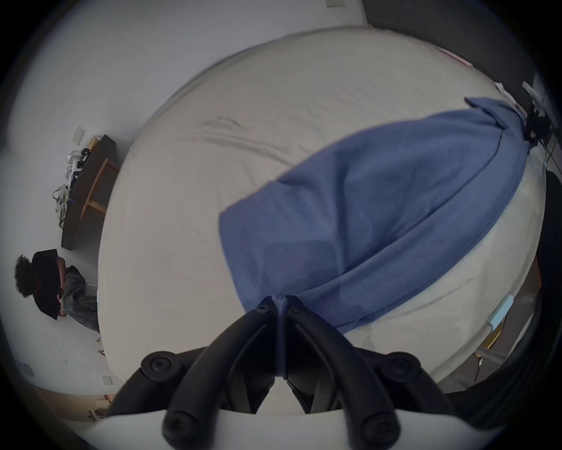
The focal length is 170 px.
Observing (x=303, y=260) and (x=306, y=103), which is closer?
(x=303, y=260)

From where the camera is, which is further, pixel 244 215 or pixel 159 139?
pixel 159 139

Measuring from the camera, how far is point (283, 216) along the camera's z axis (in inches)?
5.99

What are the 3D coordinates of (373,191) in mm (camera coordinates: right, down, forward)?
(83, -31, 133)

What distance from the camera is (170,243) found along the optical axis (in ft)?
0.696

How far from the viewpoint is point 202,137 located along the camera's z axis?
0.292 meters

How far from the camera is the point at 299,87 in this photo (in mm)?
254

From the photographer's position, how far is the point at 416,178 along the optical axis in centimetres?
12.6

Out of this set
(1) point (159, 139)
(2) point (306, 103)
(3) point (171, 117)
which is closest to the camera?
(2) point (306, 103)

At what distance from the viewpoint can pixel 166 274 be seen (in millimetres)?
194

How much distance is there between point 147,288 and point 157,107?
4.357 feet

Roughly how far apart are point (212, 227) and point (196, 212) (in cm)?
4.6

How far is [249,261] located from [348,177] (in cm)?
12.0

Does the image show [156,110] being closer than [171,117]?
No

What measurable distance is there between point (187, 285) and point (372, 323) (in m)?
0.208

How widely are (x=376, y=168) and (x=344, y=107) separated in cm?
13.7

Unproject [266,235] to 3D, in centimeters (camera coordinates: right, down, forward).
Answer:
(-1.3, 0.9, 15.3)

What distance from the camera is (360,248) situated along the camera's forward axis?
0.126 m

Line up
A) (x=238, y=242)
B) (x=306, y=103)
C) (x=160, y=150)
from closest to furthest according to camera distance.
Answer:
1. (x=238, y=242)
2. (x=306, y=103)
3. (x=160, y=150)

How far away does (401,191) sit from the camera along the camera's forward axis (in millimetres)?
128

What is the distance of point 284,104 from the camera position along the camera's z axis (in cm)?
24.1

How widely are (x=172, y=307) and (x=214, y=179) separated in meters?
0.188

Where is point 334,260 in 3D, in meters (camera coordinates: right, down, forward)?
(0.042, 0.027, 0.126)
